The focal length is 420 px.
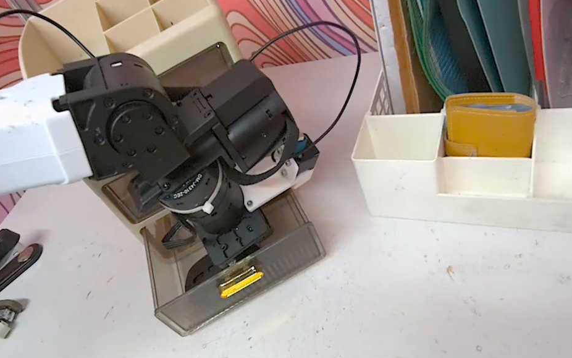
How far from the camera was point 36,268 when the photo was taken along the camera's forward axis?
0.642 meters

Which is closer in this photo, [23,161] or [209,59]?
[23,161]

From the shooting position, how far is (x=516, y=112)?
0.388 metres

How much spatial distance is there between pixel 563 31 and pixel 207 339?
0.452 m

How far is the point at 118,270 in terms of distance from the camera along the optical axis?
580mm

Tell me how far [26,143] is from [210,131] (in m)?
0.131

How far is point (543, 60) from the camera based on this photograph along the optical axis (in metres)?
0.382

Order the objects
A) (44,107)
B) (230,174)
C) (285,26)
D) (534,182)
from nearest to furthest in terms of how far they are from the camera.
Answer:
(44,107), (230,174), (534,182), (285,26)

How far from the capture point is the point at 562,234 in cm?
41.9

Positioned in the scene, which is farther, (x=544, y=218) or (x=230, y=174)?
(x=544, y=218)

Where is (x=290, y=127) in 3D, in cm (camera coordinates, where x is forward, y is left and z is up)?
(36.4, -0.3, 4.1)

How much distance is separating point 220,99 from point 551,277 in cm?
34.1

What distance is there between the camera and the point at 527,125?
391 millimetres

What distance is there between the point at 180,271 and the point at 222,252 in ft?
0.396

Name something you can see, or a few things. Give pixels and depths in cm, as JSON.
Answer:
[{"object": "pulled-out smoky drawer", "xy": [210, 313], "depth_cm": 46.1}]

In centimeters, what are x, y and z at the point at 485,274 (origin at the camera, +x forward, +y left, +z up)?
(41.7, -19.7, -8.9)

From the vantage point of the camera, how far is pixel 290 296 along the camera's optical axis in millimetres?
470

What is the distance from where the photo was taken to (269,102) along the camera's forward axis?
34.5cm
